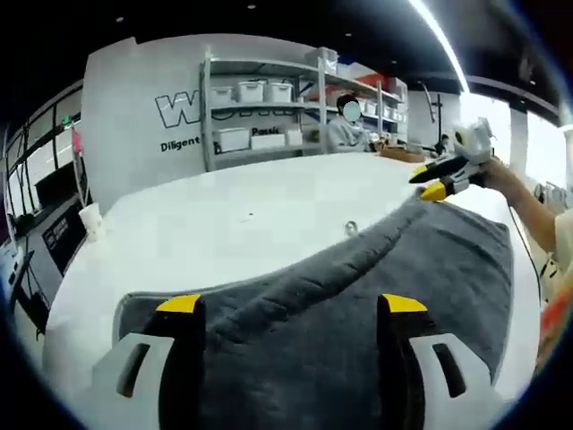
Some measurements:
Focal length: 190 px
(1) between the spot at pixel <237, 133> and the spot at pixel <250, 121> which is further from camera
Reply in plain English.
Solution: The spot at pixel <250, 121>.
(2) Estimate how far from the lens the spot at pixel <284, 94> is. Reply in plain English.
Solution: I'd say 1.97 m.
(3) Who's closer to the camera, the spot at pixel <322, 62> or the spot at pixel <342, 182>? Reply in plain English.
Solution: That's the spot at pixel <342, 182>.
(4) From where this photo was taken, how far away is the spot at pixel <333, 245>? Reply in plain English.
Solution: Somewhere near 0.28 m.
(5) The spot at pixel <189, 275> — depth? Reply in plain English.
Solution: 0.23 m from the camera.
